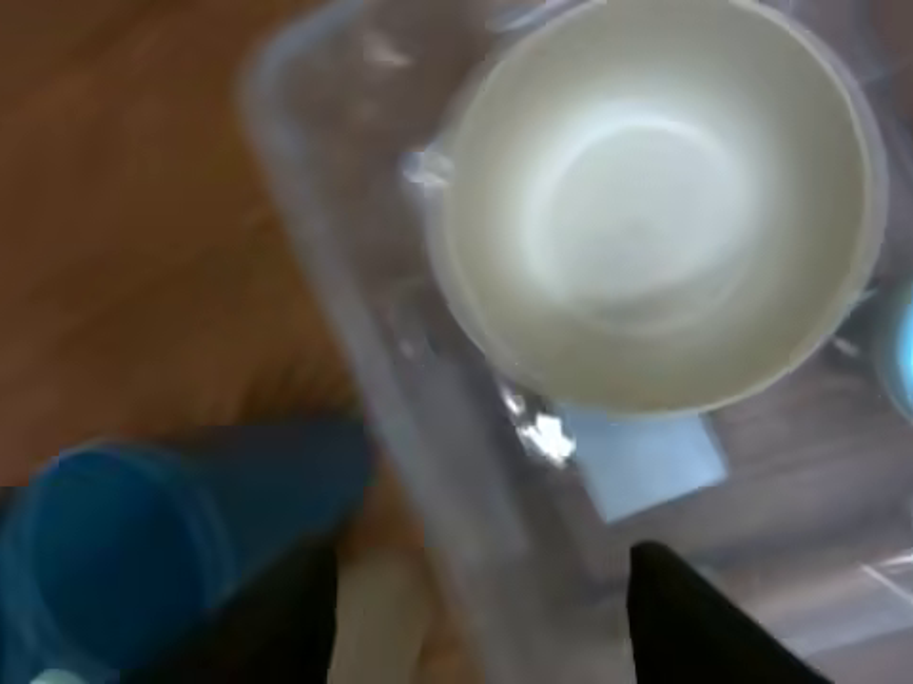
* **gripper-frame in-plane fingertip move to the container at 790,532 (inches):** right 6.4 and down 6.5
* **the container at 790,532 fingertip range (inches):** 11.6
